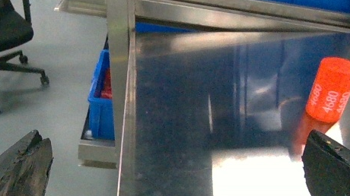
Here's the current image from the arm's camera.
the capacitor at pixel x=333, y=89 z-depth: 41.2 centimetres
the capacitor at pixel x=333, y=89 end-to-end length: 9.3 centimetres
